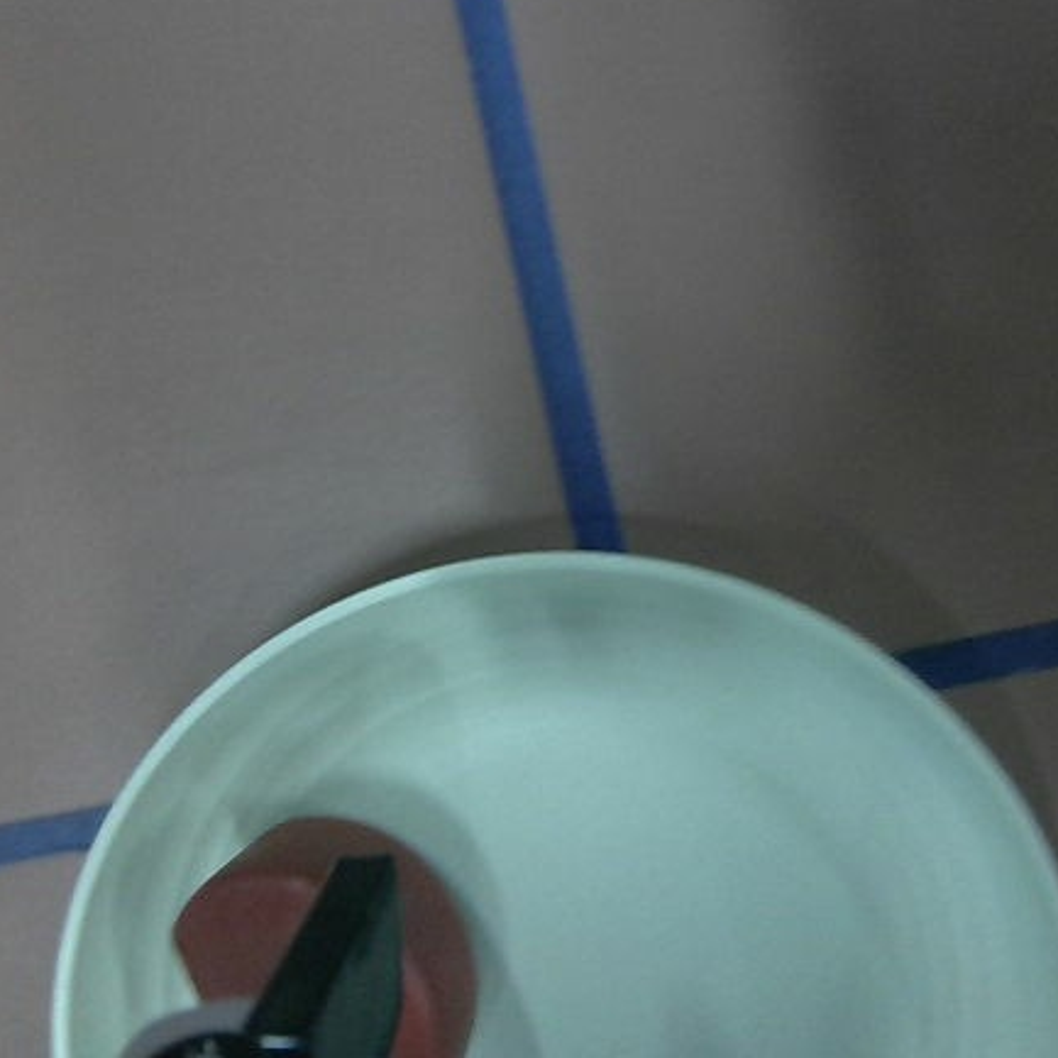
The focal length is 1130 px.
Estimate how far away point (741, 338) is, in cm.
23.7
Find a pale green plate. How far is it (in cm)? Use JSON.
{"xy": [719, 836], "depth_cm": 23.7}
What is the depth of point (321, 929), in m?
0.125
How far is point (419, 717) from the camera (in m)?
0.233
